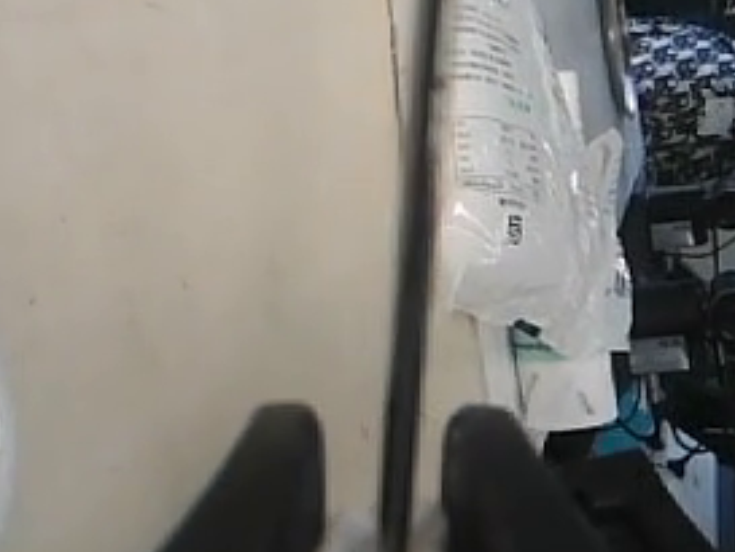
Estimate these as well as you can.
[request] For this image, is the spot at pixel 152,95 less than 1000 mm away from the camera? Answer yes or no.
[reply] Yes.
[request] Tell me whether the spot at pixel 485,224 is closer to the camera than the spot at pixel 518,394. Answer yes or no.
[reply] Yes.
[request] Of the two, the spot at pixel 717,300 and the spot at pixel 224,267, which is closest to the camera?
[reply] The spot at pixel 224,267, I think.
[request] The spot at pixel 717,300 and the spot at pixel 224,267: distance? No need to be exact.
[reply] I get 1133 mm.
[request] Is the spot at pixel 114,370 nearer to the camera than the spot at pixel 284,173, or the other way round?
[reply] The spot at pixel 114,370 is the nearer one.
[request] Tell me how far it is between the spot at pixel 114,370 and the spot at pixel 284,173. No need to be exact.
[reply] Close to 171 mm.
